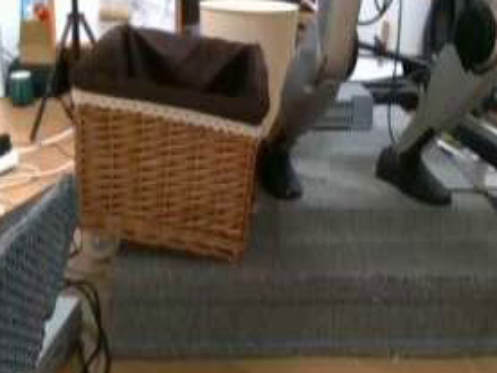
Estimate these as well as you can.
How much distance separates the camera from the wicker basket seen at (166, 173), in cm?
96.3 cm
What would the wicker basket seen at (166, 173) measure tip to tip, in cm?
29.2 cm
